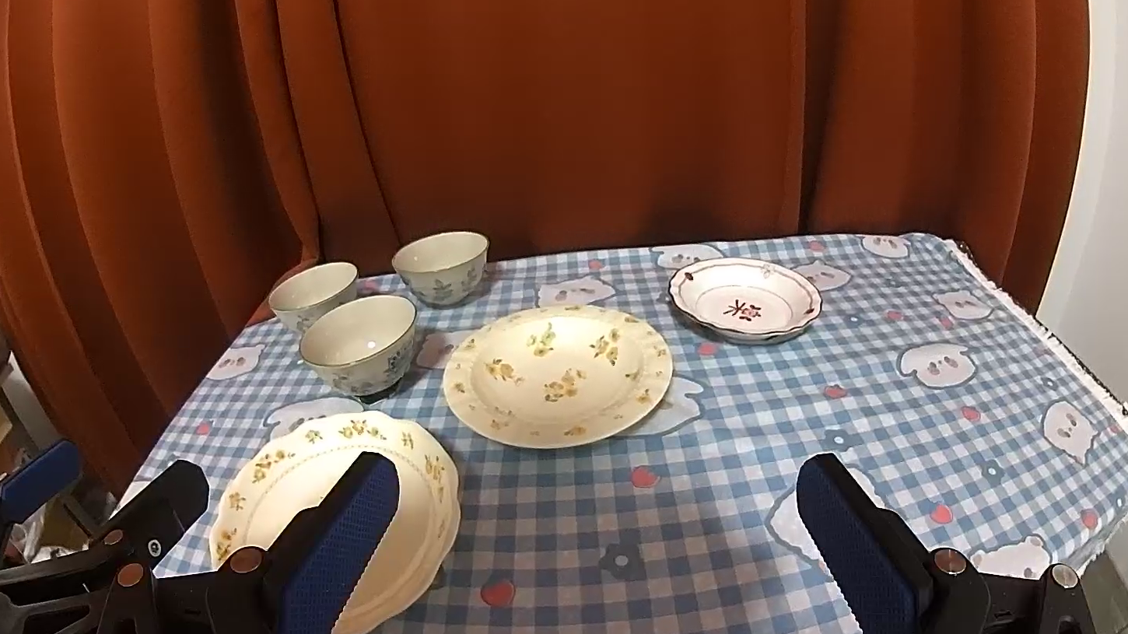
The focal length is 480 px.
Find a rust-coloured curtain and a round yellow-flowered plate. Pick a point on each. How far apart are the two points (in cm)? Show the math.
Rust-coloured curtain: pixel (601, 37), depth ≈ 51.6 cm
Round yellow-flowered plate: pixel (556, 376), depth ≈ 45.0 cm
Offset in the image plane ≈ 40.3 cm
Depth offset = 51.6 - 45.0 = 6.6 cm
Distance = √(offset in the image plane² + depth offset²) = √(40.3² + 6.6²) = 40.8 cm
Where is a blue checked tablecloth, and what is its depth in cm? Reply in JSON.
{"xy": [757, 450], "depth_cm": 36.1}
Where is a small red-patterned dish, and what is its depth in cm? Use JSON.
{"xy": [745, 302], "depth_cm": 54.2}
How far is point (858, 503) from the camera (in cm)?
8.2
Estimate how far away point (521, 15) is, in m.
0.49
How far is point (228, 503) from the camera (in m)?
0.28
